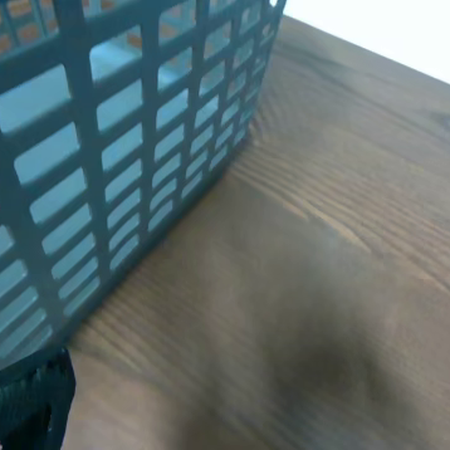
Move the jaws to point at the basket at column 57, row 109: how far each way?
Needs 6.7 centimetres to the left and 4.8 centimetres up to point at the basket at column 57, row 109.
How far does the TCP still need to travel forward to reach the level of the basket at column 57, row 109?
That'd be 6.4 centimetres.
